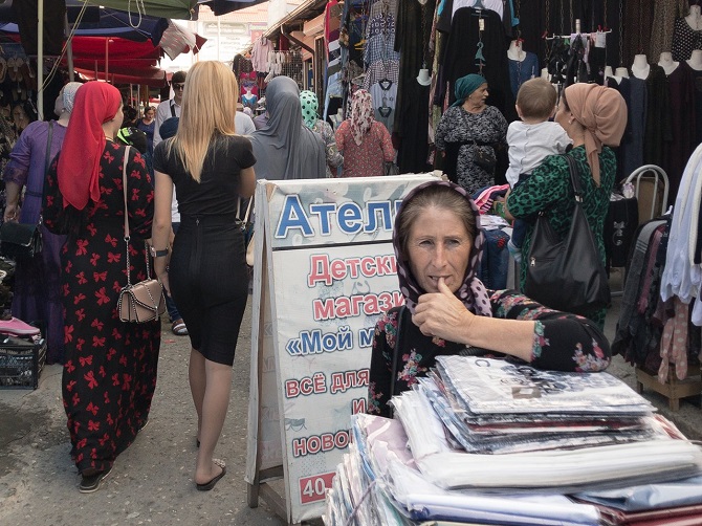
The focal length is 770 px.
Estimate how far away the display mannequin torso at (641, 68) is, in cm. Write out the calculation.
Opposite edges: (640, 53), (640, 79)
True span ~ 23.5 cm
Span in pixels = 79 - 53 = 26 px
Distance from the camera = focal length * true span / span in pixels = 770 * 23.5 / 26 = 696.0 cm
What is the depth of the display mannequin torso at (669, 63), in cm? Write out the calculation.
Opposite edges: (660, 54), (674, 71)
True span ~ 19.9 cm
Span in pixels = sqrt((674 - 660)**2 + (71 - 54)**2) = 22 px
Distance from the camera = focal length * true span / span in pixels = 770 * 19.9 / 22 = 696.5 cm
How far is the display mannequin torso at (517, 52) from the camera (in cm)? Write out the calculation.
Opposite edges: (516, 39), (516, 61)
True span ~ 22.1 cm
Span in pixels = 61 - 39 = 22 px
Distance from the camera = focal length * true span / span in pixels = 770 * 22.1 / 22 = 773.5 cm
